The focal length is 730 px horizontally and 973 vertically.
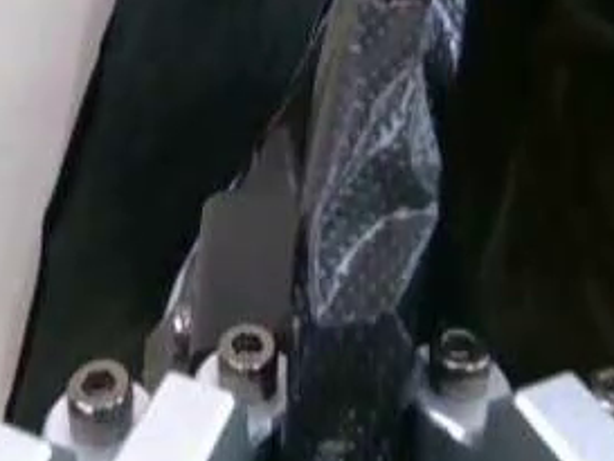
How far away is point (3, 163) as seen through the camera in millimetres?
336

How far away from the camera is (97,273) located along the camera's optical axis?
1.002 ft

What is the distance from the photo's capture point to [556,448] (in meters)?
0.078

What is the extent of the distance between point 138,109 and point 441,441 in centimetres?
21.2

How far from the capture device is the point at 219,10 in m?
0.284

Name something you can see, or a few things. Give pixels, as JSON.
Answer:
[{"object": "garbage bag", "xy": [396, 82]}]

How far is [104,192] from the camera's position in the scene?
292 mm

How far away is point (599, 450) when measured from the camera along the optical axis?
0.078 metres

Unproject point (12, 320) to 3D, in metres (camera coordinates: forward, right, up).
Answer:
(0.368, -0.153, -0.035)

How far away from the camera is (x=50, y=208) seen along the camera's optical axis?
293mm

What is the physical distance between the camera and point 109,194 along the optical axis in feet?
0.963

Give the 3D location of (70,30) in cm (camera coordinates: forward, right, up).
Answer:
(32.6, -10.9, 6.9)
